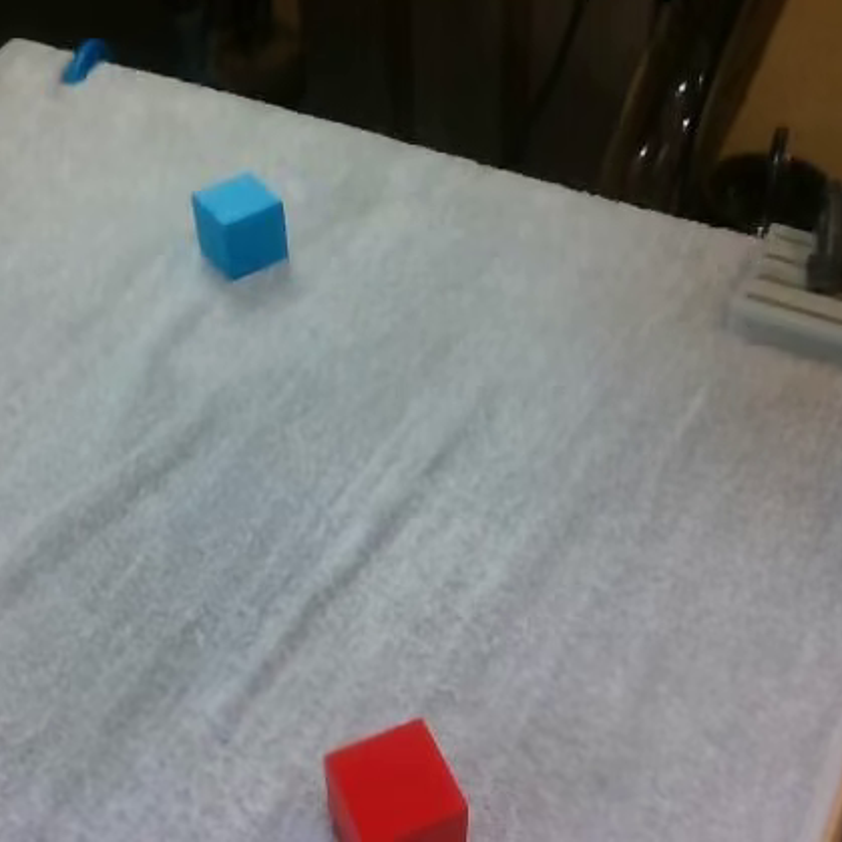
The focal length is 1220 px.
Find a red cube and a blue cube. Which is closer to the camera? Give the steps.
Red cube: pixel (396, 786), depth: about 34.4 cm
Blue cube: pixel (240, 224), depth: about 57.1 cm
Depths: 34.4 < 57.1
Closer to the camera: red cube
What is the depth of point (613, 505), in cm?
47.1
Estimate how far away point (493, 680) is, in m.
0.415
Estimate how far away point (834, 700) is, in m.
0.406
